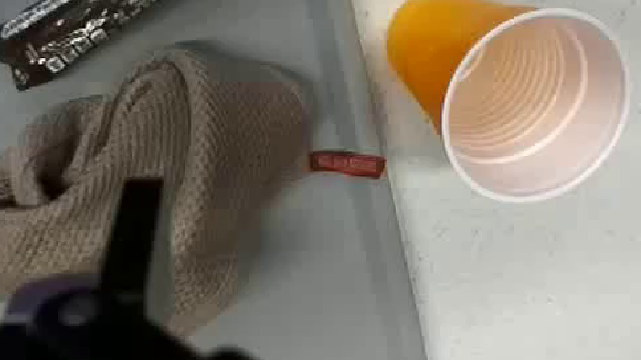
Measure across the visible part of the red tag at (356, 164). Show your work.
True size: about 4.2 cm
Opposite edges: (309, 158), (385, 168)
Size in pixels = sqrt((385 - 309)^2 + (168 - 158)^2) = 77 px
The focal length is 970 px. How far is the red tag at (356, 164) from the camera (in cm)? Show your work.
Distance from the camera = focal length * true size / size in pixels = 970 * 4.2 / 77 = 52.9 cm
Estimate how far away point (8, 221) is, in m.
0.441
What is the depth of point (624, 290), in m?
0.631
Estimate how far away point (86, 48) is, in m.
0.466
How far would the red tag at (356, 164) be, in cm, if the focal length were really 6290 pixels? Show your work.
Distance from the camera = focal length * true size / size in pixels = 6290 * 4.2 / 77 = 343.1 cm
